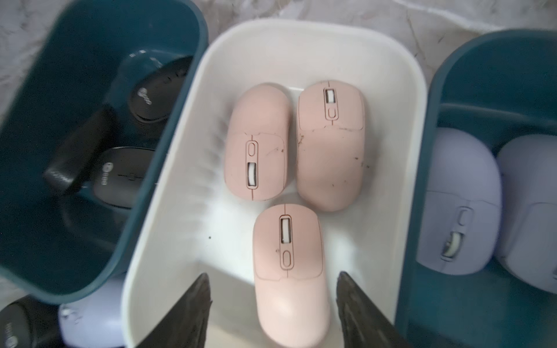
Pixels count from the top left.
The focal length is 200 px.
> If the pink mouse near column 289, row 260 had been mistakenly moved to exactly where the black mouse near column 120, row 167 is, which way would it need to go back in the image, left or right?
right
> Suppose a gust pushed the black mouse near column 120, row 167 rightward in the camera's view. Would that bring it nearer to the pink mouse near column 289, row 260 side to side?
yes
